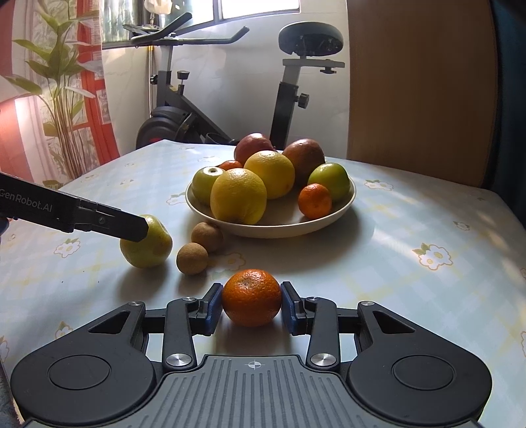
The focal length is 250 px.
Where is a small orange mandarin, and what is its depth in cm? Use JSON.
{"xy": [251, 297], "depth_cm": 12.3}
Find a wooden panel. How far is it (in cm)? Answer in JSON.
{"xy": [411, 83], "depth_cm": 31.4}
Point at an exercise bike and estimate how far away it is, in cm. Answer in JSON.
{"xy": [289, 99], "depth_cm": 73.6}
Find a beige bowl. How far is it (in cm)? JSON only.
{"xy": [329, 220], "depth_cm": 21.3}
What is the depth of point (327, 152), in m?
1.040
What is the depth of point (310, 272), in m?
0.192
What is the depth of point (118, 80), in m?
1.014
